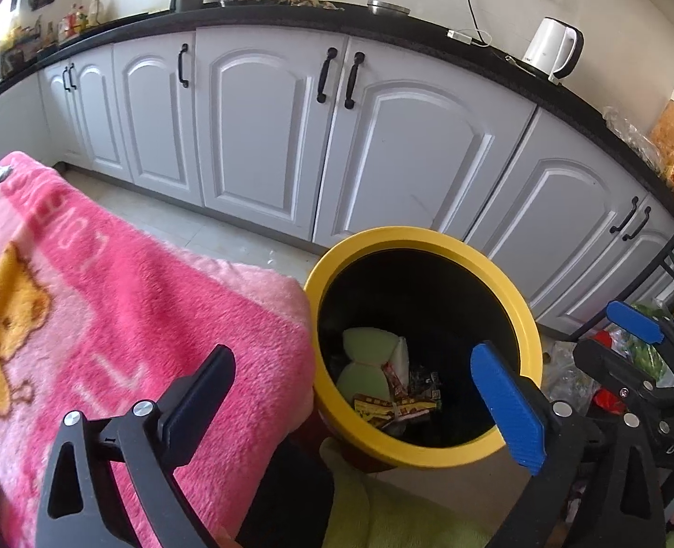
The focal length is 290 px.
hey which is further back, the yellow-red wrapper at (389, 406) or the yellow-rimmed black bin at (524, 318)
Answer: the yellow-red wrapper
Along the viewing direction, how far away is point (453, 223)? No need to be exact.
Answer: ~67 cm
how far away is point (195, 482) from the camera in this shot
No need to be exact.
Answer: ~11 cm
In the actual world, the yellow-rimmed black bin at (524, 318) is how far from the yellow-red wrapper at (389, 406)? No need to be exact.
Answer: ~21 cm
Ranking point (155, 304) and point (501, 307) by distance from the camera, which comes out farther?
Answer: point (501, 307)
